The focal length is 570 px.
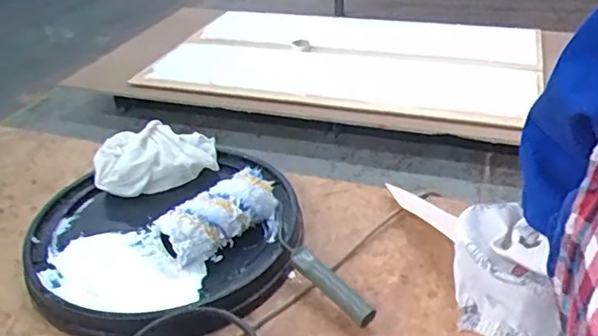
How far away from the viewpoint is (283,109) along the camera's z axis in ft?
7.464

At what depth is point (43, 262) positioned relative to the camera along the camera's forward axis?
0.615 m

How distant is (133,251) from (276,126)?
1865 mm

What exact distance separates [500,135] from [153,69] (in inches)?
57.95

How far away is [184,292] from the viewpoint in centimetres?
58.0

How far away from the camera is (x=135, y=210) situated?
70.9cm

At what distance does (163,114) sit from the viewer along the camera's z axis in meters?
2.570

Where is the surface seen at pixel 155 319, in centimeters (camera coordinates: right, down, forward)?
(-13.7, 14.5, 54.0)

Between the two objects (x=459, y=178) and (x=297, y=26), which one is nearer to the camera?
(x=459, y=178)

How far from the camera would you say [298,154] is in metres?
2.294

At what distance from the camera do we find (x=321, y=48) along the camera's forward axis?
8.775 feet

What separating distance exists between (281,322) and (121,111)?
232.8 centimetres

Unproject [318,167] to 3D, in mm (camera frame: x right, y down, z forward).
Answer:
(77, -2, 2209)

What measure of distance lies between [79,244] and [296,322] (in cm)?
26.5

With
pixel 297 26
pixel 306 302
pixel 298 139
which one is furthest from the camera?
pixel 297 26

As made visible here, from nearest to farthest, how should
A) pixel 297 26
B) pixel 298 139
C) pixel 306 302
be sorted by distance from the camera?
1. pixel 306 302
2. pixel 298 139
3. pixel 297 26

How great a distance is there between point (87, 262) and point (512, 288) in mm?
469

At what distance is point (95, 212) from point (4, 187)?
185 mm

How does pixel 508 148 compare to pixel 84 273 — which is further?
pixel 508 148

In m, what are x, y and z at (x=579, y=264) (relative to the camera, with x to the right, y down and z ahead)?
(0.112, 0.039, 0.226)

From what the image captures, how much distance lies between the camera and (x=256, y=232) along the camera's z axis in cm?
65.5

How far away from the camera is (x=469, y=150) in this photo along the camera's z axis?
7.377ft

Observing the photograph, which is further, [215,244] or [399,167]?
[399,167]
